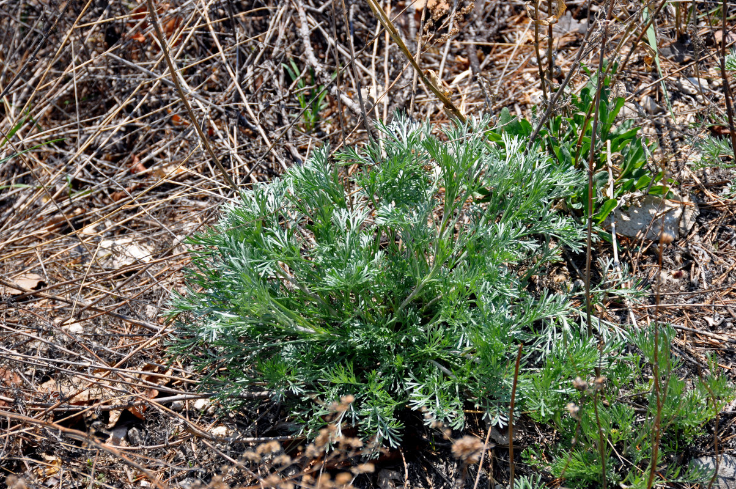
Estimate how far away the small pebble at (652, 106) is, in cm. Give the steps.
Opposite edges: (642, 96), (660, 112)
Real size ≈ 14.6 cm
Size in the image = sqrt((660 - 642)^2 + (112 - 96)^2) = 24 px
Focal length ≈ 560 px
Distance = focal length * real size / size in the image = 560 * 14.6 / 24 = 340.7 cm
